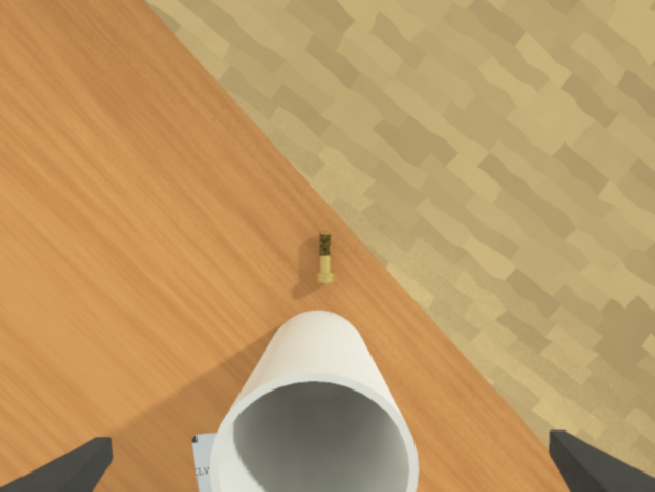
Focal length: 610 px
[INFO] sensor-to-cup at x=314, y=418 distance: 11.7 in
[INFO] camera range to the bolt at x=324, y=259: 11.7 in
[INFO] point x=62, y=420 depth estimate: 12.6 in
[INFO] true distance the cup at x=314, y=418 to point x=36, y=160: 7.3 in
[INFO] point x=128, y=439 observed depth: 12.7 in
